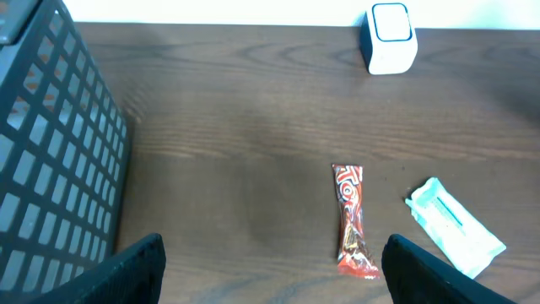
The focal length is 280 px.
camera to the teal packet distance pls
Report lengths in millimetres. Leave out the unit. 372
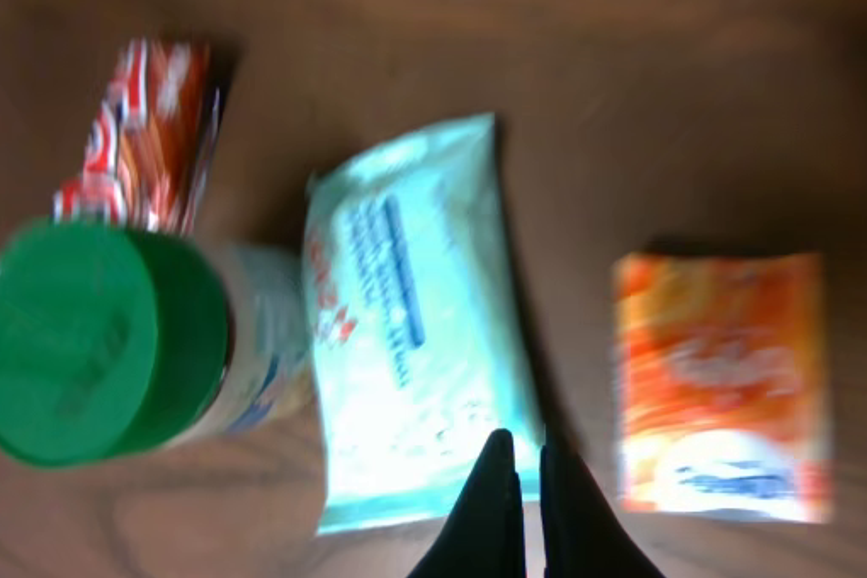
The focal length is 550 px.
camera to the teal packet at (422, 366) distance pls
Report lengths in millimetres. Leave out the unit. 173
